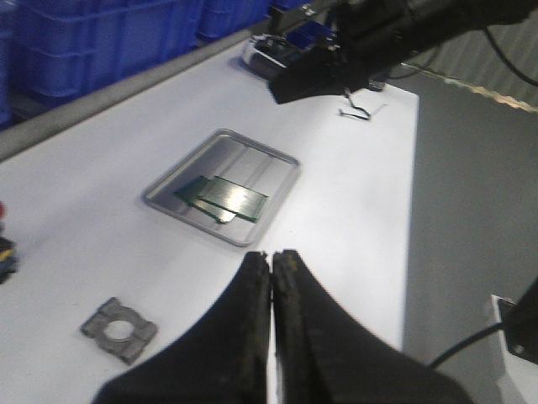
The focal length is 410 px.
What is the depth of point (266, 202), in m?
0.556
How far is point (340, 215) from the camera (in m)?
0.577
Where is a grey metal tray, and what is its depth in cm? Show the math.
Location: (230, 156)
Opposite edges: (179, 162), (278, 208)
Size in the image = sqrt((278 - 179)**2 + (208 - 162)**2) = 109 px
True size ~ 15.2 cm
Distance from the camera = focal length * true size / size in the image = 410 * 15.2 / 109 = 57.2 cm
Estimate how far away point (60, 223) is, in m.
0.438
